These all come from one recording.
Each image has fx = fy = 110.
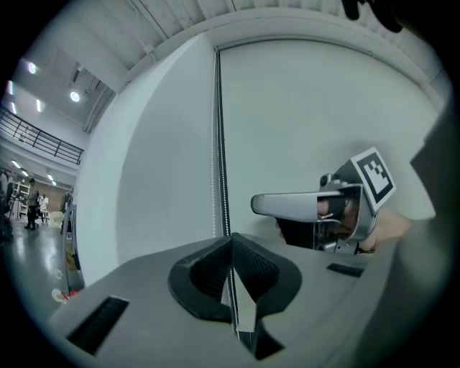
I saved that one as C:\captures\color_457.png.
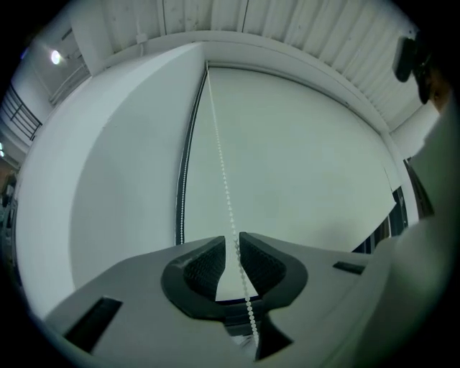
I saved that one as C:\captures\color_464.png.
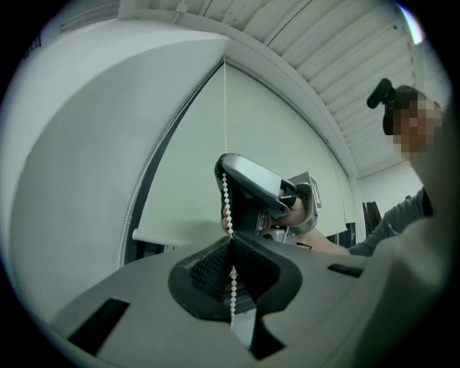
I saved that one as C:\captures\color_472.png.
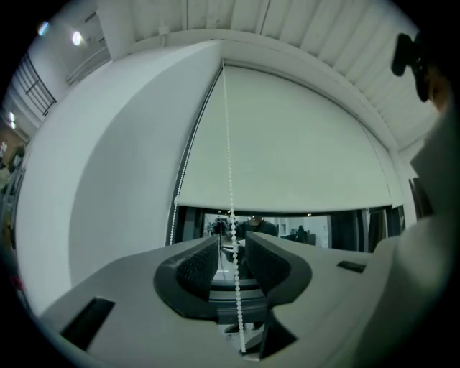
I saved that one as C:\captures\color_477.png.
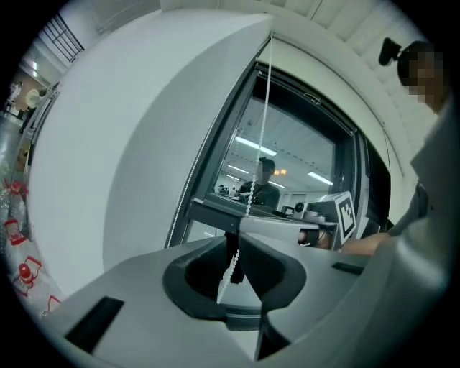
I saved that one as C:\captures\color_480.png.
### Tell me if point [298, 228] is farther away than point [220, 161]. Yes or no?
no

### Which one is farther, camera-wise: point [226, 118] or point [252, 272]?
point [226, 118]

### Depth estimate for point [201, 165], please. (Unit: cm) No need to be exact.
approx. 35 centimeters

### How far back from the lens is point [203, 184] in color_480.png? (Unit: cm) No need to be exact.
approx. 36 centimeters

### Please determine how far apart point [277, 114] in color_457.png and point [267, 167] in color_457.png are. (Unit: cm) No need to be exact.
approx. 17 centimeters

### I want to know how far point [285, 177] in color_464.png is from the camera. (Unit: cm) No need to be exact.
approx. 29 centimeters

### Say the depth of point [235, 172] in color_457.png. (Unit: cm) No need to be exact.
approx. 27 centimeters

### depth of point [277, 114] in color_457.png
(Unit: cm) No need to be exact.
approx. 27 centimeters

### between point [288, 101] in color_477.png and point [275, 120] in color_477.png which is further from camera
point [288, 101] in color_477.png

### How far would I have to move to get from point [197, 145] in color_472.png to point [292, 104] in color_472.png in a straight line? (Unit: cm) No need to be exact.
approx. 114 centimeters

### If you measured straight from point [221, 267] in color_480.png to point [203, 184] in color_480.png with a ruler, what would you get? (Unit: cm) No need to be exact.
approx. 29 centimeters

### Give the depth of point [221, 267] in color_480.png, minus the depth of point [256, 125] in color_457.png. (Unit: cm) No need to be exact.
-19 centimeters

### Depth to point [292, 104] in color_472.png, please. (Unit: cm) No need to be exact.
approx. 86 centimeters

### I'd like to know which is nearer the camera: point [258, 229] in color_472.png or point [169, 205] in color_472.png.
point [258, 229] in color_472.png

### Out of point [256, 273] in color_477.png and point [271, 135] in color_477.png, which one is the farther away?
point [271, 135] in color_477.png

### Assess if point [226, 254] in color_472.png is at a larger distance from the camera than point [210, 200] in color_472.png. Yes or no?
no

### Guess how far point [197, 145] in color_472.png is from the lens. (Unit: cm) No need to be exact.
approx. 28 centimeters

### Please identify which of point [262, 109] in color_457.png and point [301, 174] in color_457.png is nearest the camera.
point [301, 174] in color_457.png

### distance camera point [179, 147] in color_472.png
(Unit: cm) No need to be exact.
approx. 25 centimeters

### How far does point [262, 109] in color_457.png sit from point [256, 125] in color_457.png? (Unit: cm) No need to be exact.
approx. 7 centimeters

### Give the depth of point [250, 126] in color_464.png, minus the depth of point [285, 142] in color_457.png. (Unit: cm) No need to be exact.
11 centimeters

